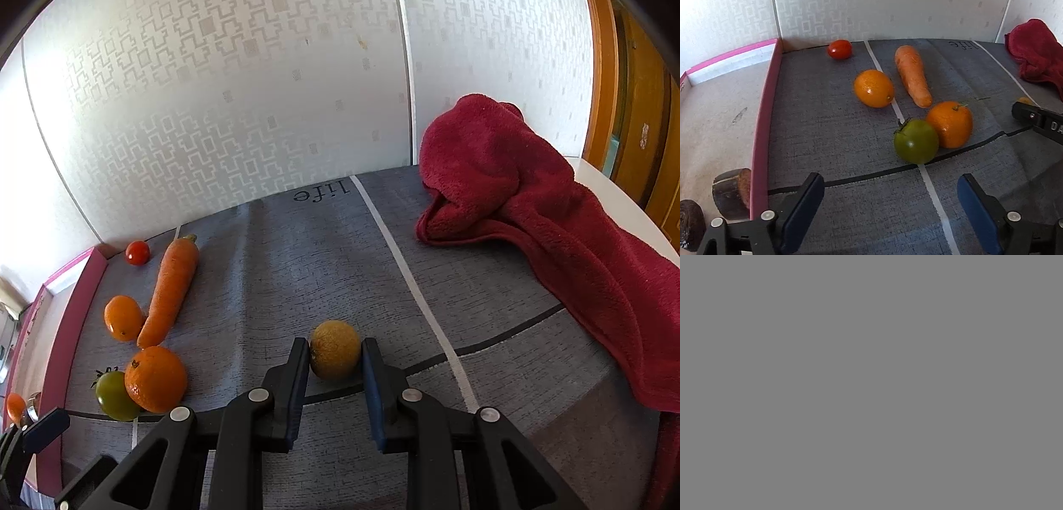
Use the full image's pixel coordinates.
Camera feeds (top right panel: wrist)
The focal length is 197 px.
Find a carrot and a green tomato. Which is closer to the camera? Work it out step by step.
Carrot: pixel (912, 76), depth ≈ 19.2 cm
Green tomato: pixel (916, 141), depth ≈ 13.2 cm
Depths: 13.2 < 19.2
Closer: green tomato
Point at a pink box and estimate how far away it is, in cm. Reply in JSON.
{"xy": [762, 121], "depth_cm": 13.7}
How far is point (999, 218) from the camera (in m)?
0.07
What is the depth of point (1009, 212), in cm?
6.8
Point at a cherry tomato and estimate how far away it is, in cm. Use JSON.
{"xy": [840, 49], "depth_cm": 22.5}
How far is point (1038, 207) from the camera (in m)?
0.12
